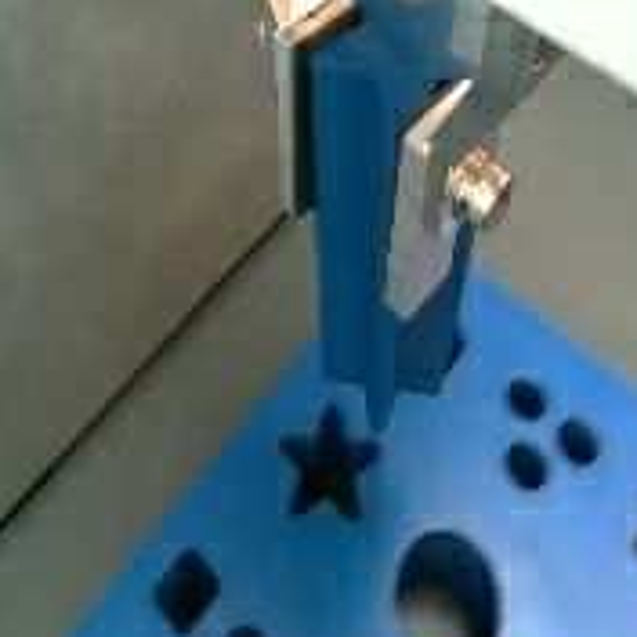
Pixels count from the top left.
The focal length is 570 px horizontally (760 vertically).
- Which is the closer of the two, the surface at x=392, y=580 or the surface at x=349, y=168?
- The surface at x=349, y=168.
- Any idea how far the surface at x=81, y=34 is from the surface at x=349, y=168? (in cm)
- 24 cm.
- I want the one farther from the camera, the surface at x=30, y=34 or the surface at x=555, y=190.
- The surface at x=555, y=190.
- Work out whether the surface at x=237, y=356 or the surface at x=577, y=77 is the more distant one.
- The surface at x=577, y=77.
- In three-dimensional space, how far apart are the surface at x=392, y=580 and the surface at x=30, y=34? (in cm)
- 28 cm.
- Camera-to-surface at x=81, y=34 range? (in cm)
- 32 cm.
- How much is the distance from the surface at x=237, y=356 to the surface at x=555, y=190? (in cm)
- 24 cm.
